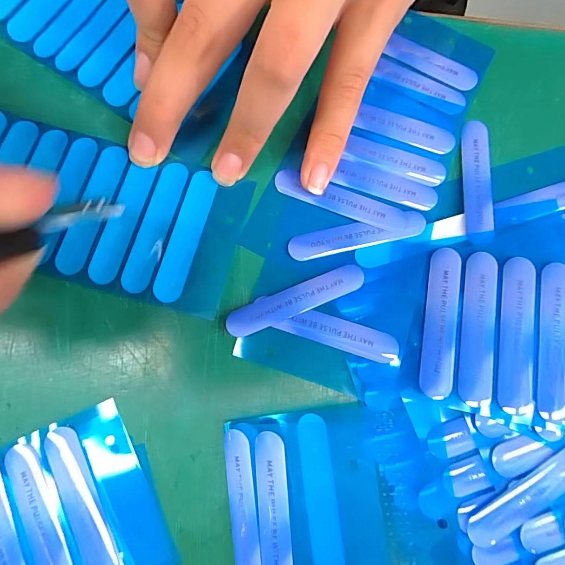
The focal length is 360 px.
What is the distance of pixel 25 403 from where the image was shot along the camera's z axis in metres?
0.126

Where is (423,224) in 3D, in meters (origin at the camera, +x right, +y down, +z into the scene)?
(0.053, -0.022, 0.135)

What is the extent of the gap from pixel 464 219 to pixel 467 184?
0.015 metres

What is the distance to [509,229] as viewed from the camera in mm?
134

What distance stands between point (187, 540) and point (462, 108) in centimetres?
18.9

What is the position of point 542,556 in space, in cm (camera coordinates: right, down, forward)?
(8.2, 8.6, 11.3)

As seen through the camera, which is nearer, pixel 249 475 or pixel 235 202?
pixel 249 475

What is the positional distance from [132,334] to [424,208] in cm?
11.8

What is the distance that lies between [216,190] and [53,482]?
11.3 centimetres

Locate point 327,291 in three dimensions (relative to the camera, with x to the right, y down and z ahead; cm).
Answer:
(1.6, 0.3, 12.9)

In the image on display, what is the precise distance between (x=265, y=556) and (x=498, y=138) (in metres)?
0.171

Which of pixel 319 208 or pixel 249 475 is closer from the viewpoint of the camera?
pixel 249 475

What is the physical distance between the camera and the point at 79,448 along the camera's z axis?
121 millimetres

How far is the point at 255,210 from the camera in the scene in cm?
13.8

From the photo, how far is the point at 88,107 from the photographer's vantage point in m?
0.142

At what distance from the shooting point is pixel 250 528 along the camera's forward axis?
114 millimetres

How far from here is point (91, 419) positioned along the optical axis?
0.124 m

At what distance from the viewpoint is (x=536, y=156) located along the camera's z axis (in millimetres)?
143

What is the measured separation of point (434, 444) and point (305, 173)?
102 mm

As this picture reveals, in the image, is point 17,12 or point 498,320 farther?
point 17,12

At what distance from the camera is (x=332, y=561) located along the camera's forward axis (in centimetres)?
12.0
